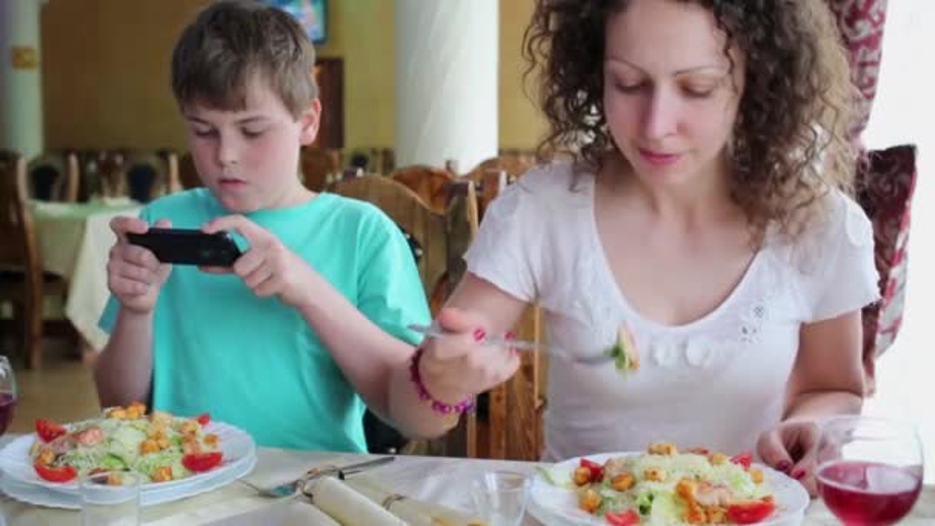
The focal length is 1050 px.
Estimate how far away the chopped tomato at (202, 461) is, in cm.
113.8
